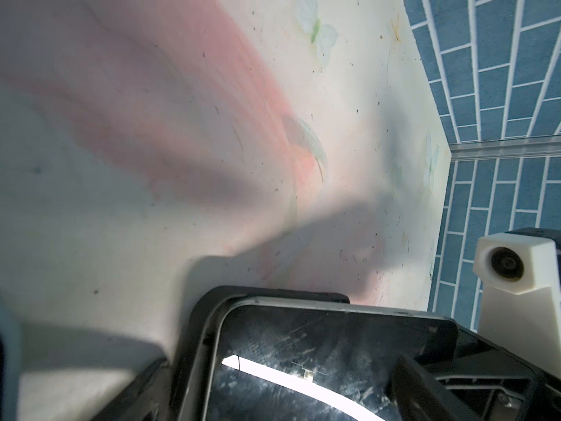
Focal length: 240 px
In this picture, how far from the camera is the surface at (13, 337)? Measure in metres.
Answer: about 0.062 m
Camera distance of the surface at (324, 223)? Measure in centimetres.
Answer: about 17.7 cm
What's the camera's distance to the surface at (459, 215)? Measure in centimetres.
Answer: about 62.1 cm
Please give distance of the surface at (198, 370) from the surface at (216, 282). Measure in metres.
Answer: about 0.035 m
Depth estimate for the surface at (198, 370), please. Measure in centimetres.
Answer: about 8.5 cm
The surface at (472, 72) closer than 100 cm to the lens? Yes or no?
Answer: yes
